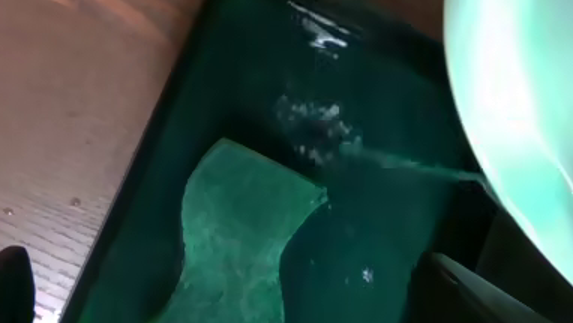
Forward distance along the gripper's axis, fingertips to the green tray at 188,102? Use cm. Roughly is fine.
18 cm
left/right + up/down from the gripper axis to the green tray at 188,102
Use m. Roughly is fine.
left: 0.02 m, then down: 0.05 m
